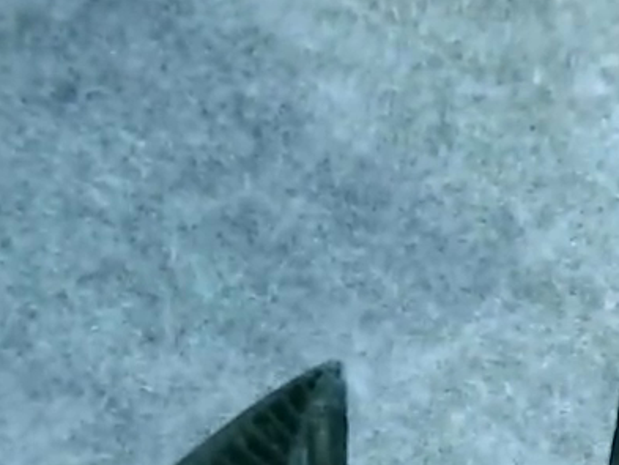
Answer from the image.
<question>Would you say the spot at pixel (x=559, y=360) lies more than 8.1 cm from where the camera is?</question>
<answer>yes</answer>
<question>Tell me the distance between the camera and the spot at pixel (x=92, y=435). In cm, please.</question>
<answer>around 14.9 cm</answer>
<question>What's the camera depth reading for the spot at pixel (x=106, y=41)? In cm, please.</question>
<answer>around 15.2 cm</answer>
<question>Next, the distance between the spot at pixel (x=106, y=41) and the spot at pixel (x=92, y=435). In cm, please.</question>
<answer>around 7.9 cm</answer>
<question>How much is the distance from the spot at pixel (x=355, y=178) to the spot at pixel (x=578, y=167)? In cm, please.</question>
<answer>around 4.7 cm</answer>
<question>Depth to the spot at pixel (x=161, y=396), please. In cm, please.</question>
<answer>around 14.8 cm</answer>
